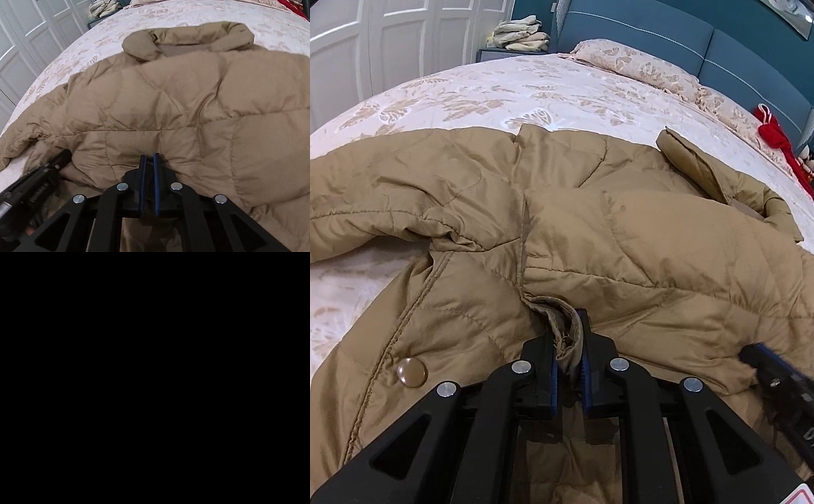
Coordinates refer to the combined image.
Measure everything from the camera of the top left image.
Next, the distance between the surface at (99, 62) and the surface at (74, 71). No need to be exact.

0.15 metres

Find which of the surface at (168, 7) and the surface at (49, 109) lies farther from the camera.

the surface at (168, 7)

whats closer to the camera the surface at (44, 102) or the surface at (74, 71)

the surface at (44, 102)

